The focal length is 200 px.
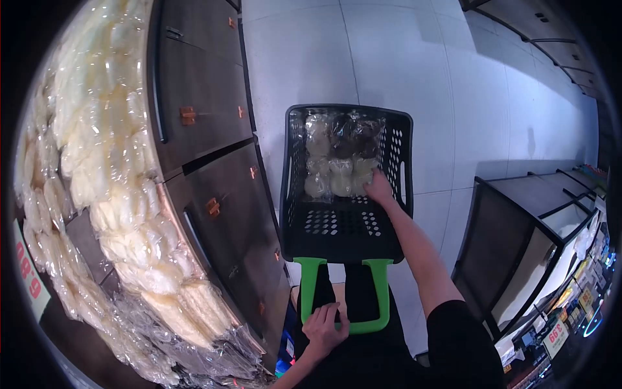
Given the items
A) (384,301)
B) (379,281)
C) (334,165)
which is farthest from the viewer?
(334,165)

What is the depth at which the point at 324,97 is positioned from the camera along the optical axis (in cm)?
94.1

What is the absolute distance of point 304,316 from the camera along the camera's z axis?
0.43 metres

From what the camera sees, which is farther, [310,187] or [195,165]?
[310,187]

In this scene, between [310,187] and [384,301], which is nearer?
[384,301]

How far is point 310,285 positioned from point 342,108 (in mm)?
644

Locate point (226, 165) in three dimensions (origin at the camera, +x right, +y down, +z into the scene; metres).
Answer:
(-0.340, -0.135, 0.678)

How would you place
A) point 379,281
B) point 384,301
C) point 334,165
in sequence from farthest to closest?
point 334,165 > point 379,281 > point 384,301

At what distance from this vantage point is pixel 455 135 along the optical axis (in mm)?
958

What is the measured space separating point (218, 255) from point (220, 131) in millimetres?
415

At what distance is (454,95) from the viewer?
0.84 meters

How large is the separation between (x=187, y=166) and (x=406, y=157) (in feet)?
2.06

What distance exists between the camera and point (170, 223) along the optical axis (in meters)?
0.36

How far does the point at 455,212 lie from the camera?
3.826 ft

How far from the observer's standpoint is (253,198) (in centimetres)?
89.0

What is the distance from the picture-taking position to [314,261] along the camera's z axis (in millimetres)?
558

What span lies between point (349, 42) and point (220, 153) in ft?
2.79

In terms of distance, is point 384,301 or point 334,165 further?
point 334,165

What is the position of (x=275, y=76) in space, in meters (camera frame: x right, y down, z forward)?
(-0.234, -0.678, 0.907)

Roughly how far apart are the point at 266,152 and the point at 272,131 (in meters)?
0.13

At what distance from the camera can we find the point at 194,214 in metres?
0.45

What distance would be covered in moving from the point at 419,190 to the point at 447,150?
1.076 feet

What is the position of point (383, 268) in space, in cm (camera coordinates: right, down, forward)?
(19.6, 20.1, 55.0)
